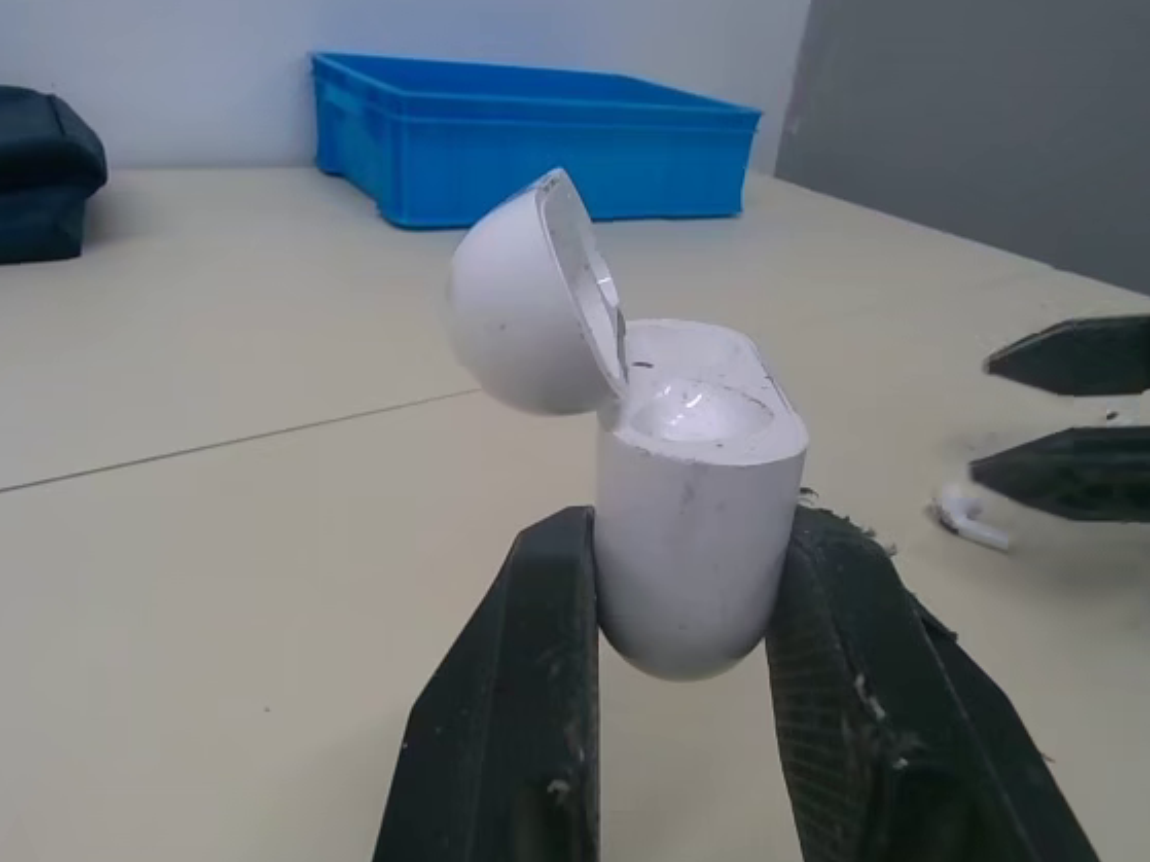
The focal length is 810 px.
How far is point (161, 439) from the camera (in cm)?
26.5
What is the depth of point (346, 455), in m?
0.270
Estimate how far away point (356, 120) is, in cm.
51.6
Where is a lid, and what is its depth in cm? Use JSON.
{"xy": [537, 330], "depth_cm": 7.2}
